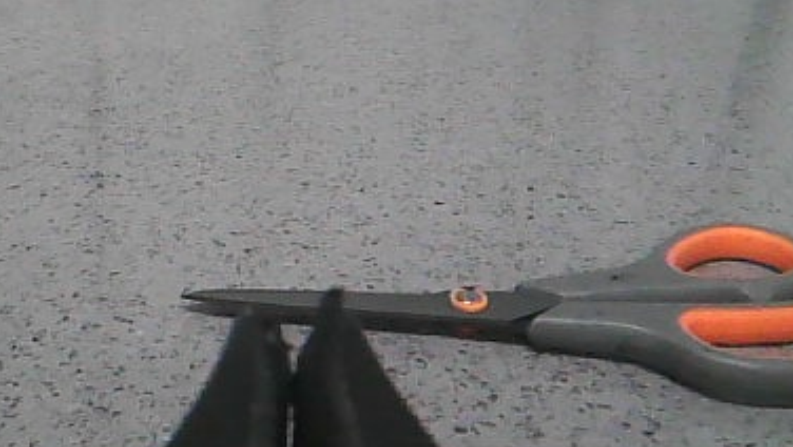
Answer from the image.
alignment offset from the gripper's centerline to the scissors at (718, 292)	12.2cm right, 8.5cm down.
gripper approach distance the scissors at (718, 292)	15.7cm.
